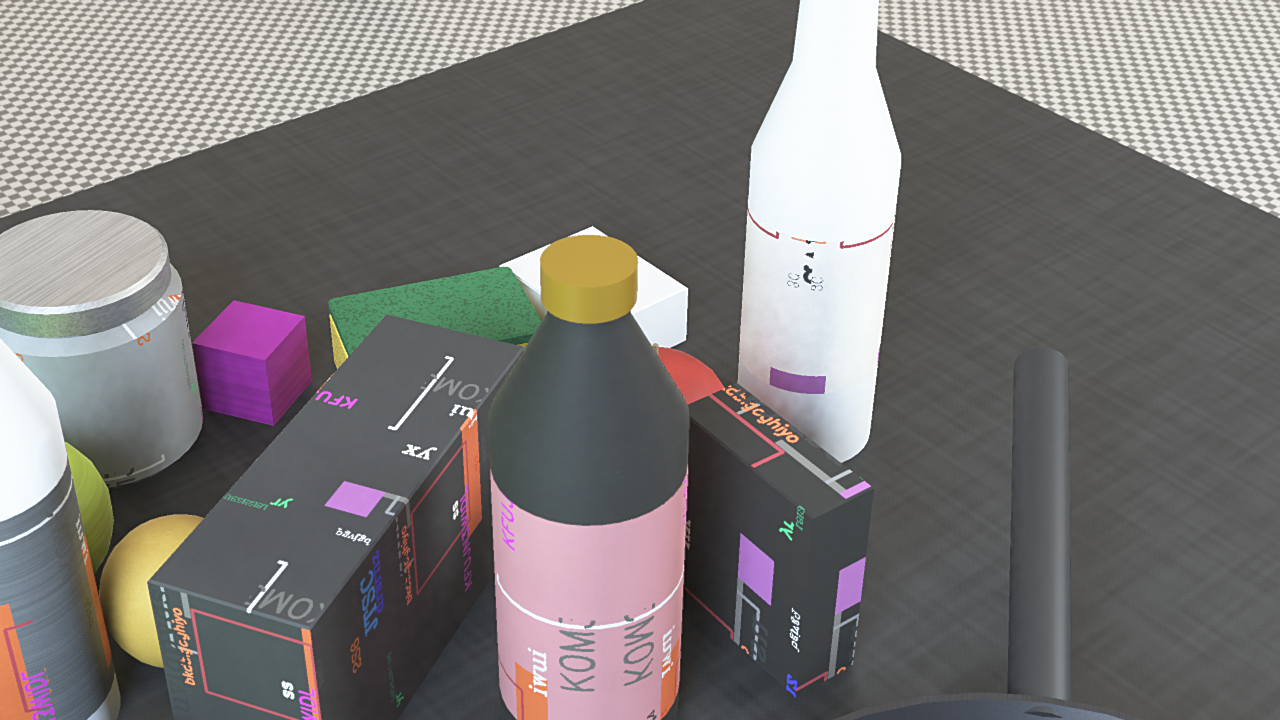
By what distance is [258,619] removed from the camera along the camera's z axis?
564mm

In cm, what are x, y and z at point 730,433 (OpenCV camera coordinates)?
(3.3, 2.7, 64.3)

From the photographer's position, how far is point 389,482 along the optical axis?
2.022 ft

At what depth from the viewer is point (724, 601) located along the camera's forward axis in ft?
2.22

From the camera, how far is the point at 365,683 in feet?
2.00

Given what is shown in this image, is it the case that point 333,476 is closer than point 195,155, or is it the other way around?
point 333,476

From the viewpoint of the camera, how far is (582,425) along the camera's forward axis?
54.6 centimetres

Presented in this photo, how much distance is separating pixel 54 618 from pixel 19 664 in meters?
0.02

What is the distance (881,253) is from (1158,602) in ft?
0.58

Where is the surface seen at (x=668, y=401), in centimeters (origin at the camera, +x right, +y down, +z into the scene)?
(0.9, 1.3, 56.1)

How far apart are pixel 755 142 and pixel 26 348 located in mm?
300

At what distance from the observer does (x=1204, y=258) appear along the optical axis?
0.91 metres

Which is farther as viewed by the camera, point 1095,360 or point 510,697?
point 1095,360

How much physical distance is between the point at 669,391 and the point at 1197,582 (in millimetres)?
273

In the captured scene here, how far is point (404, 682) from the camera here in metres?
0.64

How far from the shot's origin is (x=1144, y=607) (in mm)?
701
